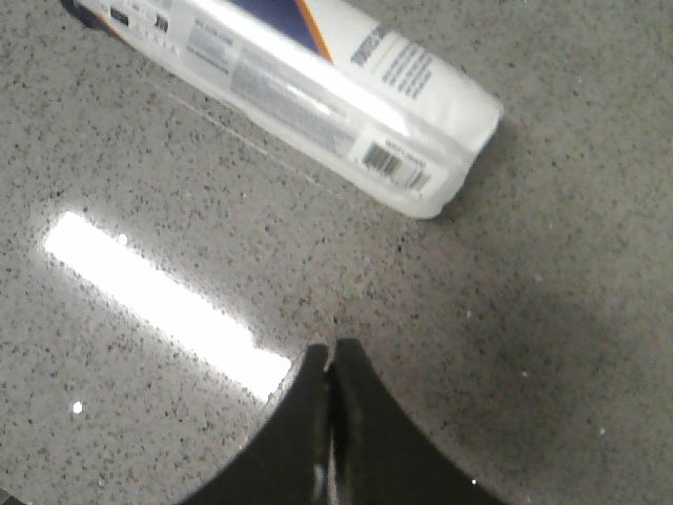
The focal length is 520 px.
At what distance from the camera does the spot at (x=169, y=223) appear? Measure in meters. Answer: 0.294 meters
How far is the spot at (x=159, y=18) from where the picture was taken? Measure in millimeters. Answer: 240 millimeters
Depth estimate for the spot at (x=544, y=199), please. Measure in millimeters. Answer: 300 millimeters
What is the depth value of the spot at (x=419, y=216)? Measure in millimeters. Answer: 265 millimeters
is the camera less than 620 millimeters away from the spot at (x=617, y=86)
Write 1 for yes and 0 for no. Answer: 1
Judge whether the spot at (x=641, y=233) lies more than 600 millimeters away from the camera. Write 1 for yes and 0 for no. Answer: 0
